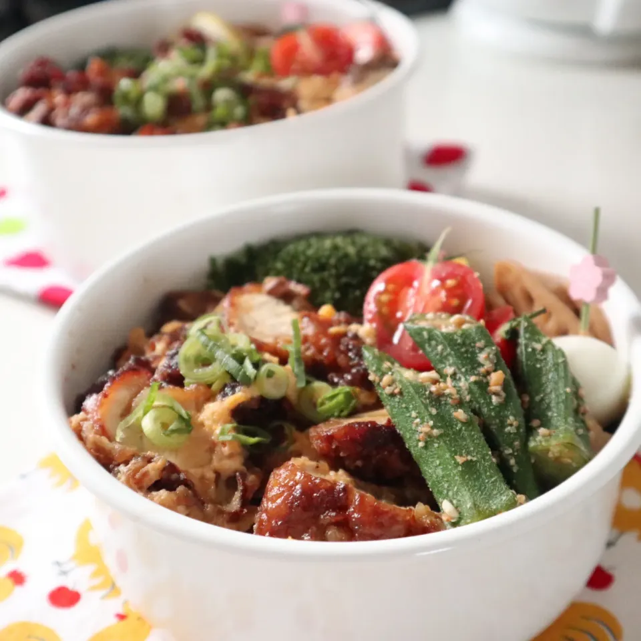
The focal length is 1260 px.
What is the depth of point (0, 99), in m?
0.406
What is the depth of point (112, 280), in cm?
30.5
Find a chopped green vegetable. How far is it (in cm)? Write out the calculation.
Position in the image: (319, 265)
Edges: (209, 273), (425, 251)
Size in the image = √((425 - 209)² + (273 - 251)²) = 217 px
Actual size ≈ 5.6 cm
Distance = focal length × actual size / size in the image = 1260 × 5.6 / 217 = 32.5 cm
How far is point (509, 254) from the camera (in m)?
0.321
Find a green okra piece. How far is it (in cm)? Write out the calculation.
Position in the image: (479, 387)
Edges: (437, 312), (538, 494)
Size in the image = √((538 - 437)² + (494 - 312)²) = 208 px
Actual size ≈ 4.4 cm
Distance = focal length × actual size / size in the image = 1260 × 4.4 / 208 = 26.7 cm
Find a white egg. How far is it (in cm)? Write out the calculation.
Position in the image: (598, 375)
Edges: (577, 336), (619, 416)
Size in the image = √((619 - 577)² + (416 - 336)²) = 90 px
Actual size ≈ 2.0 cm
Distance = focal length × actual size / size in the image = 1260 × 2.0 / 90 = 28.0 cm
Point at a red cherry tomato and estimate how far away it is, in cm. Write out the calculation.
Position in the image: (418, 299)
Edges: (374, 327), (473, 272)
Size in the image = √((473 - 374)² + (327 - 272)²) = 113 px
Actual size ≈ 2.7 cm
Distance = focal length × actual size / size in the image = 1260 × 2.7 / 113 = 30.1 cm
